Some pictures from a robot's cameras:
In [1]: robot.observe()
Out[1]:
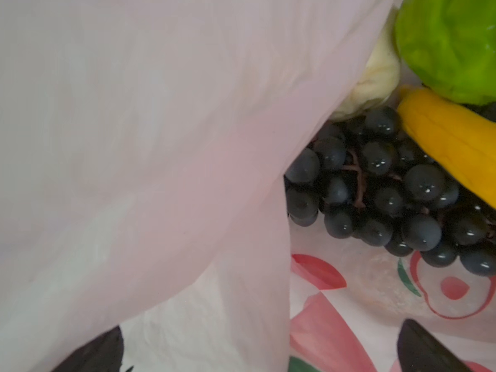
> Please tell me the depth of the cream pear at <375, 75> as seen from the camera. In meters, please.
~0.14 m
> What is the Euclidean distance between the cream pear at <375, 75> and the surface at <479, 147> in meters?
~0.06 m
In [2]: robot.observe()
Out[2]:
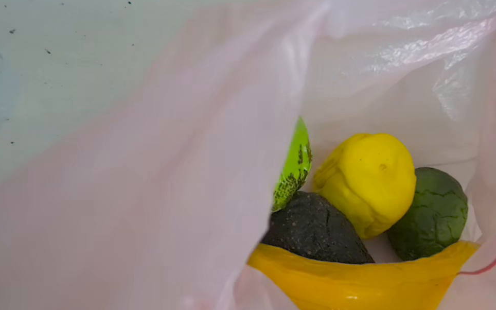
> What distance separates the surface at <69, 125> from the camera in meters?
~0.24 m
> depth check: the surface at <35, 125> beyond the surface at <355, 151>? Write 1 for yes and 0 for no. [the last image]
1
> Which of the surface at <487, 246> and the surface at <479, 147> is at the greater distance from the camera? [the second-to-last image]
the surface at <487, 246>
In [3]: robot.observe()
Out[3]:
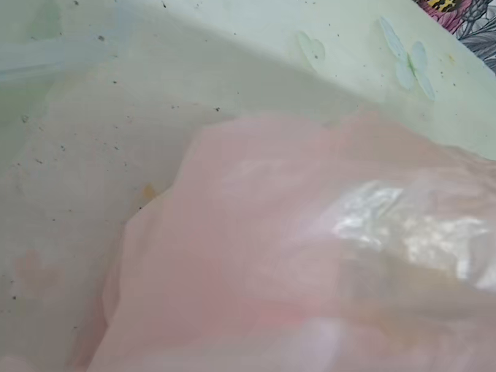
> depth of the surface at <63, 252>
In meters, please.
~0.19 m
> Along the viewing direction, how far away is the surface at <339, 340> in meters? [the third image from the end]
~0.19 m
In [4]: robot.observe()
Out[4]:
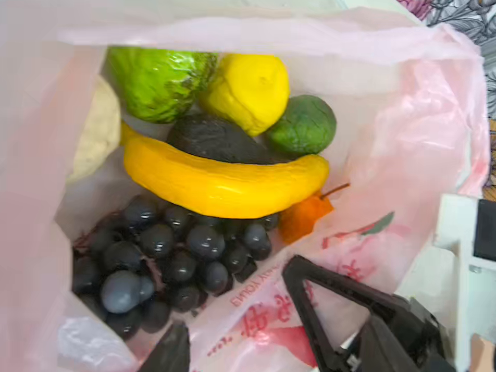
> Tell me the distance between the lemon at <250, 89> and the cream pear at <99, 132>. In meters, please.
~0.11 m
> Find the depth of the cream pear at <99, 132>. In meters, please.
~0.20 m
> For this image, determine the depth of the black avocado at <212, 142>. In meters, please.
~0.24 m
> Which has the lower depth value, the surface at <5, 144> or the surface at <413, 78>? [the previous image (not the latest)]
the surface at <5, 144>
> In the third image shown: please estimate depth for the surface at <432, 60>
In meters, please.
~0.51 m
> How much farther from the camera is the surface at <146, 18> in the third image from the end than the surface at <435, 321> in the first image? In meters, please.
0.12 m
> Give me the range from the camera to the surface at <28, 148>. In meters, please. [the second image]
~0.22 m
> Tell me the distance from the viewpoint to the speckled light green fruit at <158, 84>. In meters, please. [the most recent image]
~0.22 m
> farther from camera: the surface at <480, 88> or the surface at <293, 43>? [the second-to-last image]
the surface at <480, 88>
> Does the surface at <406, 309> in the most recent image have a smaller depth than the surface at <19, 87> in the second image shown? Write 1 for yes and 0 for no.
1
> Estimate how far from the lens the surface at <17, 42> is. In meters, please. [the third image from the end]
~0.25 m
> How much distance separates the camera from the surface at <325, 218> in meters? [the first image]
~0.16 m
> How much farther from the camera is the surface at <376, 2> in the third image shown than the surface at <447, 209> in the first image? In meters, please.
0.31 m
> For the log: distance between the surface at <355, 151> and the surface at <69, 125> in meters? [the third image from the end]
~0.18 m
